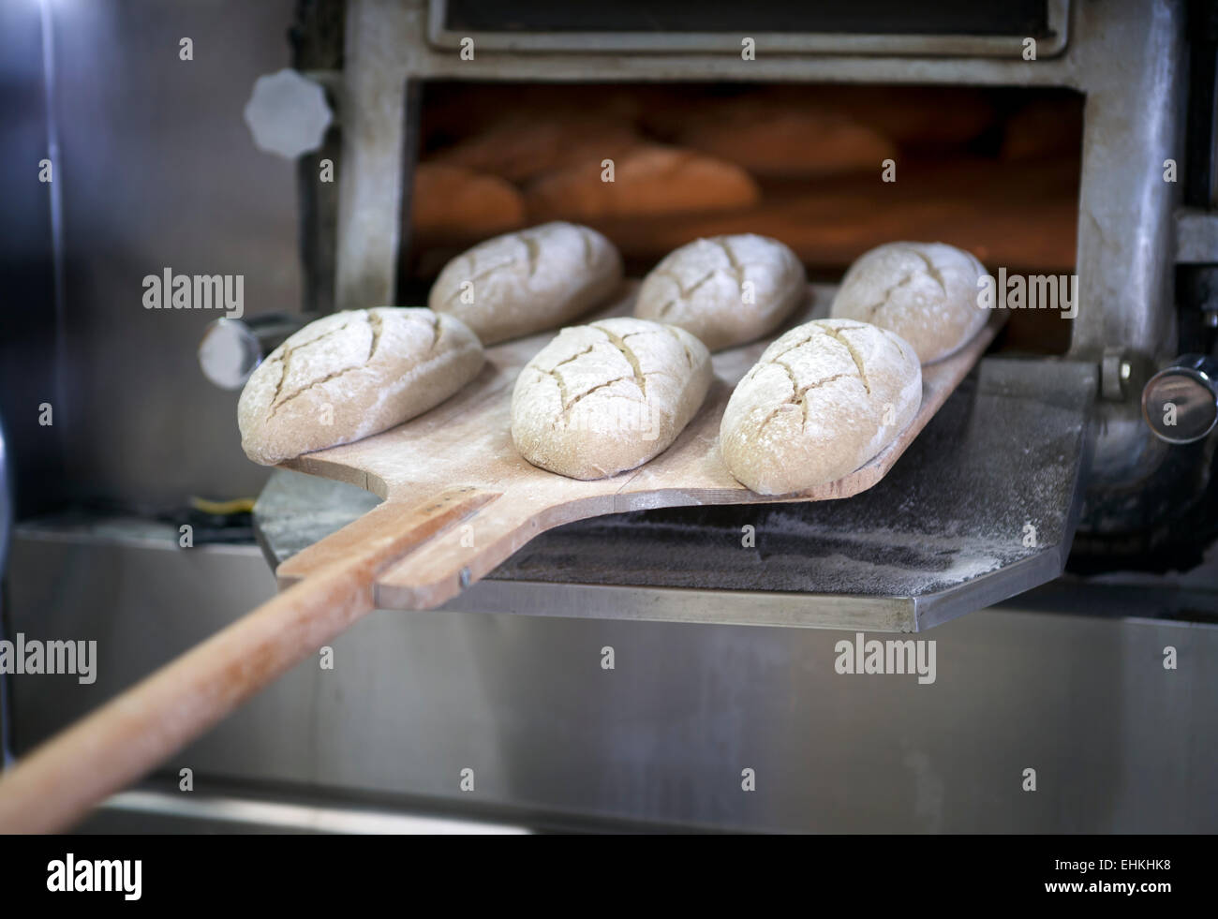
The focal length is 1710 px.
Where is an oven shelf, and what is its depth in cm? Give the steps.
Position in the image: (803, 552)
Edges: (273, 564), (1076, 491)
Size in pixels = √((1076 - 273)² + (564 - 491)²) = 806 px
Physical size ≈ 68.3 cm
Distance = focal length · physical size / size in pixels = 1710 · 68.3 / 806 = 144.9 cm
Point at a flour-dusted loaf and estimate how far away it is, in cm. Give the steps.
Position in the image: (353, 380)
Edges: (239, 423), (473, 333)
Size in pixels = √((473 - 239)² + (423 - 333)²) = 251 px
Physical size ≈ 22.1 cm
Distance = focal length · physical size / size in pixels = 1710 · 22.1 / 251 = 150.6 cm
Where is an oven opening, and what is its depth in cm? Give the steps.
Position in the image: (754, 174)
Edges: (408, 159), (1076, 184)
Size in pixels = √((1076 - 408)² + (184 - 159)²) = 668 px
Physical size ≈ 76.4 cm
Distance = focal length · physical size / size in pixels = 1710 · 76.4 / 668 = 195.6 cm
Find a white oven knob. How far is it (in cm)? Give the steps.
Position in the image: (288, 113)
Edges: (267, 74), (307, 153)
Size in pixels = √((307 - 267)² + (153 - 74)²) = 89 px
Physical size ≈ 9.2 cm
Distance = focal length · physical size / size in pixels = 1710 · 9.2 / 89 = 176.8 cm
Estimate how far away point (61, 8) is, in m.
2.031
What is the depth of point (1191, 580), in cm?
177.5
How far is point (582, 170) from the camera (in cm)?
195.1
